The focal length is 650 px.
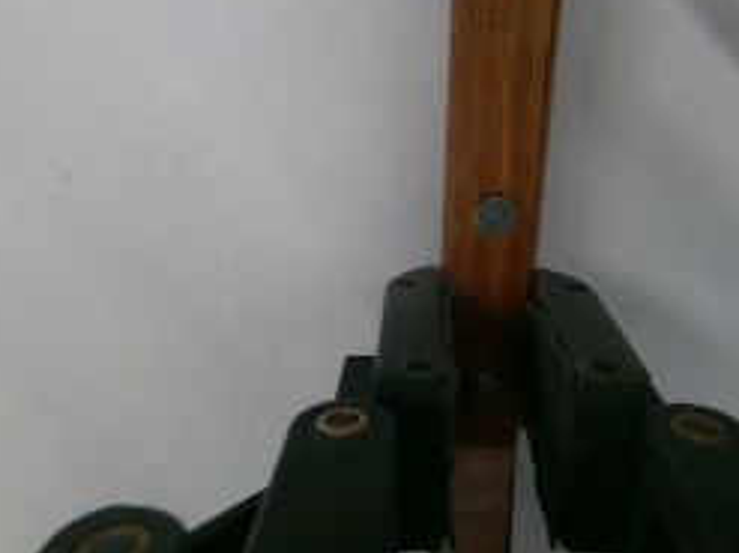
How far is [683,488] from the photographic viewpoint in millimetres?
57

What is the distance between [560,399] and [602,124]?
0.196 feet

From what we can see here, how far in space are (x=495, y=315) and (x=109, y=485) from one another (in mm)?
81

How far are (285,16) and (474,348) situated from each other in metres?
0.068

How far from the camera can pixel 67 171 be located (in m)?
0.121

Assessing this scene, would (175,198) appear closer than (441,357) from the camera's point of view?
No

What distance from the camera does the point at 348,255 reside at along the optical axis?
0.117m

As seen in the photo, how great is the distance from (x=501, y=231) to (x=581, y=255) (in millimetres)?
36

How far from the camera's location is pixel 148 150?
11.9cm

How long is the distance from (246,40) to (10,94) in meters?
0.044

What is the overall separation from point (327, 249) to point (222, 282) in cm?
2.0

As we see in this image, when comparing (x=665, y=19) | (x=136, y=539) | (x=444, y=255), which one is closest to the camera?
(x=136, y=539)

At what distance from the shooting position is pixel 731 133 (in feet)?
0.363

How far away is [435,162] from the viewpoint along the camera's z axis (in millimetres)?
115

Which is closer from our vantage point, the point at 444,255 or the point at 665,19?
the point at 444,255

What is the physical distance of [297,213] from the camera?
0.386 feet

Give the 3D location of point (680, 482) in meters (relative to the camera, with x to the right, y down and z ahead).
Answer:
(0.029, 0.019, 0.058)

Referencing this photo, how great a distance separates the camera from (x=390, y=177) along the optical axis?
11.6 cm

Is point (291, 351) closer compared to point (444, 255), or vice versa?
point (444, 255)

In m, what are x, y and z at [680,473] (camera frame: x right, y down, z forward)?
(0.029, 0.018, 0.059)

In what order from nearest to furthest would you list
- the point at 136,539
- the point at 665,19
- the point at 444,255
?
the point at 136,539
the point at 444,255
the point at 665,19

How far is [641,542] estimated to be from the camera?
0.068 metres

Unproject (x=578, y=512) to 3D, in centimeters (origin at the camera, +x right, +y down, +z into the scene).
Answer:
(2.4, 2.7, 7.3)
